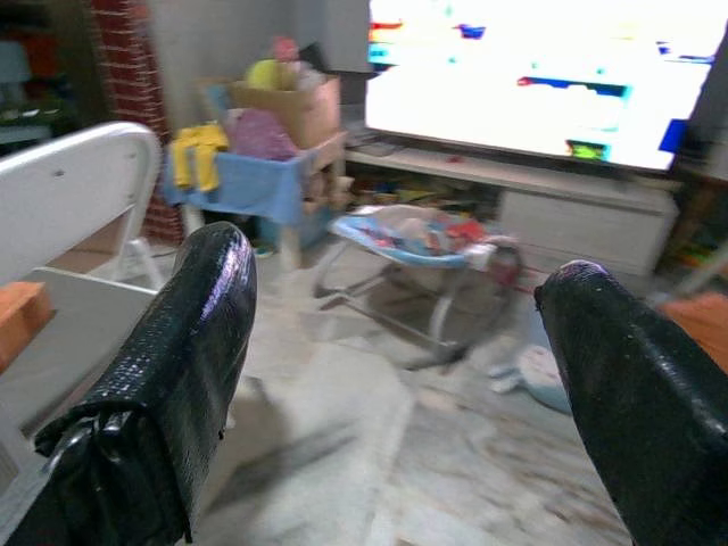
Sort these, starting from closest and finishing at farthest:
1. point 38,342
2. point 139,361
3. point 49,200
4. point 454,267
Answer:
point 139,361, point 49,200, point 38,342, point 454,267

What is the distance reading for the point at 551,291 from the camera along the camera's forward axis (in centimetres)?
9.9

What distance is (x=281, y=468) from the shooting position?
0.978 meters

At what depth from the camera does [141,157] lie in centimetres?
69.7

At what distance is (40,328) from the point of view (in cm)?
79.9

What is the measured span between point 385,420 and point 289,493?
0.272 m

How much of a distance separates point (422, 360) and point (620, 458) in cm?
121.4

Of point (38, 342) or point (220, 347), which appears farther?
point (38, 342)

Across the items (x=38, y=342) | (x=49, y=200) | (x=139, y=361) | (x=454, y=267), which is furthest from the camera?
(x=454, y=267)

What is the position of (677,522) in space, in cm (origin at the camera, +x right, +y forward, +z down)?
(4.3, 6.4, 3.5)

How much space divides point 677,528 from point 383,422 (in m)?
1.068

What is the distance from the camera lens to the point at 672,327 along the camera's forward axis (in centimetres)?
7.2

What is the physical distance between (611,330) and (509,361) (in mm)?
1262

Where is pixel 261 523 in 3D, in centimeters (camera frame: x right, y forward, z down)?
(-19.7, 88.2, 48.9)

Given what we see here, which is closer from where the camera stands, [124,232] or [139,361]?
[139,361]

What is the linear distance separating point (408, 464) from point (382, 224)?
674mm

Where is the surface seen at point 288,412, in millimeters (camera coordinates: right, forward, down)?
(-180, 1102, 343)

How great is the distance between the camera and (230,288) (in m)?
0.080

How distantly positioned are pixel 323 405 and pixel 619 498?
1097mm

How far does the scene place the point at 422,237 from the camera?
151.5 centimetres

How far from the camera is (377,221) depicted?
4.472ft

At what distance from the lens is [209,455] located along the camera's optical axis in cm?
7.3

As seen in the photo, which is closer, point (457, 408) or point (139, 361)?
point (139, 361)
